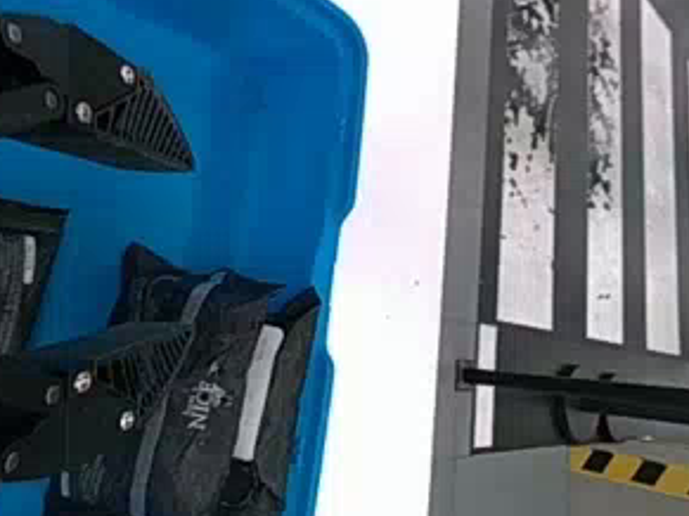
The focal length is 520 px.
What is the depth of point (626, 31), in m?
3.061
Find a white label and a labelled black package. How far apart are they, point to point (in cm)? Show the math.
White label: at (29, 240), depth ≈ 23.6 cm
Labelled black package: at (254, 498), depth ≈ 24.2 cm
Gap across the image ≈ 16.0 cm
Depth gap = 24.2 − 23.6 = 0.6 cm
Straight-line distance = √(gap across the image² + depth gap²) = √(16.0² + 0.6²) = 16.0 cm
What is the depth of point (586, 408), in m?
2.184
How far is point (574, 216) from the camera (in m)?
2.352
